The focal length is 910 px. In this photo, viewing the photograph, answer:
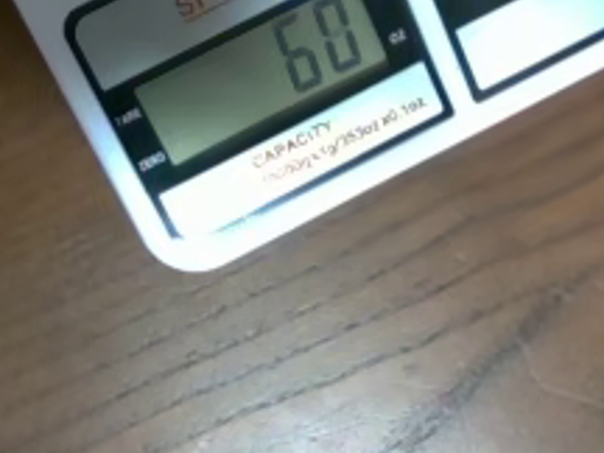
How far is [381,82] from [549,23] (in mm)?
40

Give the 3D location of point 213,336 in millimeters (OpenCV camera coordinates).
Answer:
(-21, 26, 214)

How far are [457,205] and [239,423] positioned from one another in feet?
0.243

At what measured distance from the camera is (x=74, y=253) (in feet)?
0.679

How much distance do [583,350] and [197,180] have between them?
0.109 metres

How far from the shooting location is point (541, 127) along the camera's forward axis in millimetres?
222

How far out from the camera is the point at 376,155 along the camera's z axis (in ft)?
0.655

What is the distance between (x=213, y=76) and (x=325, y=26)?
0.085 feet

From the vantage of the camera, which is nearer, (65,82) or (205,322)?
(65,82)

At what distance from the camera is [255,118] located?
192 millimetres

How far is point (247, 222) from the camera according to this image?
0.645ft

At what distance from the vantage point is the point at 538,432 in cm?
23.1

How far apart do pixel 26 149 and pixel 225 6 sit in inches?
2.22

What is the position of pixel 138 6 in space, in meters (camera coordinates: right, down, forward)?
(-0.033, -0.044, 0.182)

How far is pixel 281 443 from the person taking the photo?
22.0cm

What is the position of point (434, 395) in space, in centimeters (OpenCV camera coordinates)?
(3.3, 4.2, 22.5)

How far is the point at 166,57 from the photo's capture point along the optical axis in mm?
185

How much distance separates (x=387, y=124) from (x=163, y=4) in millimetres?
54

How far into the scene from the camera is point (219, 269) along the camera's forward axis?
21.3 cm
